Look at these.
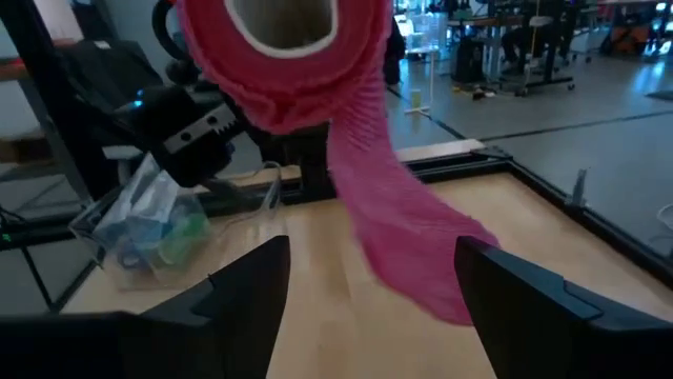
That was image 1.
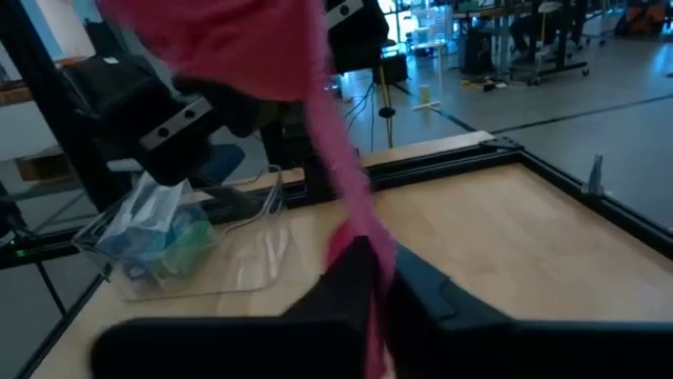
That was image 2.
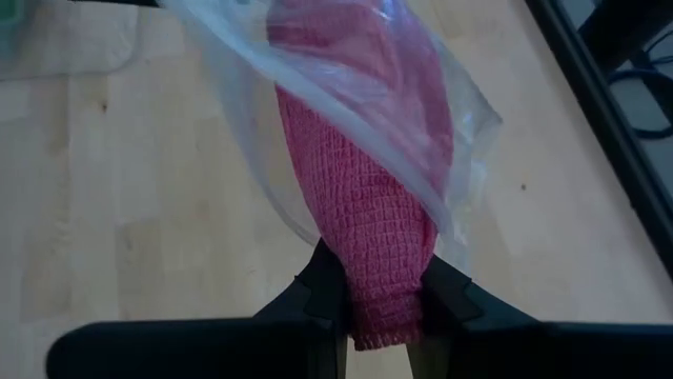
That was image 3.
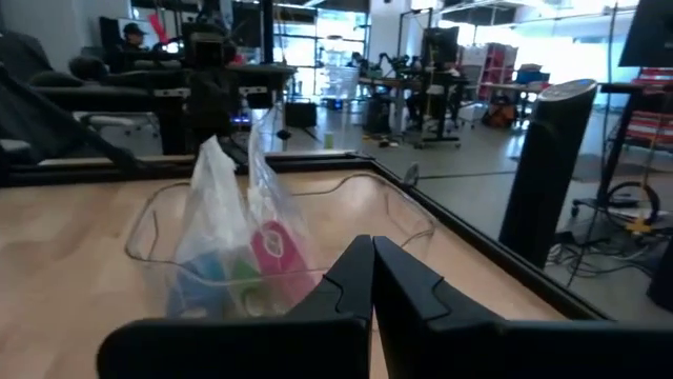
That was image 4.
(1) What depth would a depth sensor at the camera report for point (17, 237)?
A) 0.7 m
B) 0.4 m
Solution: B)
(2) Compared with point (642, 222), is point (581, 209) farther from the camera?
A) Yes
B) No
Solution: A)
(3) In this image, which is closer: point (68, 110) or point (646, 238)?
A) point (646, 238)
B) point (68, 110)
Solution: B)
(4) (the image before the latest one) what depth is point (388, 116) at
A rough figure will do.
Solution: 0.1 m
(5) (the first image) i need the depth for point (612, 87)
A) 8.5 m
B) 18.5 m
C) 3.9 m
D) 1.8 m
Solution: C)
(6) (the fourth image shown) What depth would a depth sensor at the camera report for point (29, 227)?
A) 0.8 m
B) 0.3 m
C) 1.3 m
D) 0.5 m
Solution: D)
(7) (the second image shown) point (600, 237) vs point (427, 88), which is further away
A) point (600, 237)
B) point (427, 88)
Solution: B)
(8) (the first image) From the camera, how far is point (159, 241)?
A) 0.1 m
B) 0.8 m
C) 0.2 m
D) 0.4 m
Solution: D)
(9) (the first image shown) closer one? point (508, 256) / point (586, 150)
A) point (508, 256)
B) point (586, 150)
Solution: A)
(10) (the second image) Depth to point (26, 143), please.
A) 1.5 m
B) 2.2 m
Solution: B)
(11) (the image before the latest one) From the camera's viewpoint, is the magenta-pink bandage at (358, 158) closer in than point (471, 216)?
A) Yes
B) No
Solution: A)
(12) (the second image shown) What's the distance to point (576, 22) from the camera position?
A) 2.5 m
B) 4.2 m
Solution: B)
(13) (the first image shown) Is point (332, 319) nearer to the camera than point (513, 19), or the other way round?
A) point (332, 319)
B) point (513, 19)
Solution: A)
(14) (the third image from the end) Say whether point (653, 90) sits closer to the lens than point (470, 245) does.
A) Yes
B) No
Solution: B)
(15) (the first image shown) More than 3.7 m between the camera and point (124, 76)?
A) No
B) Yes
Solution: A)
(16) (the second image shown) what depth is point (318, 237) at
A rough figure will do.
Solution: 0.5 m
